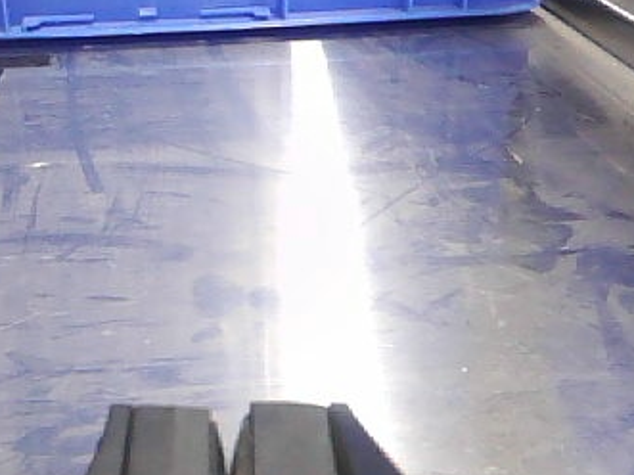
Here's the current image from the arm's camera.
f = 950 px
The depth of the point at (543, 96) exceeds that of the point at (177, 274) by 0.144 meters.
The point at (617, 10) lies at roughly 0.482 meters from the camera.
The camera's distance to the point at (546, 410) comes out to 0.250 meters.
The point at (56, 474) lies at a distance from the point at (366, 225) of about 0.147 meters.
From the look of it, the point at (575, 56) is 0.490 meters from the camera.
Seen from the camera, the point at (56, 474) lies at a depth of 0.219 meters.
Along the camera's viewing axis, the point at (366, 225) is 0.329 meters out.
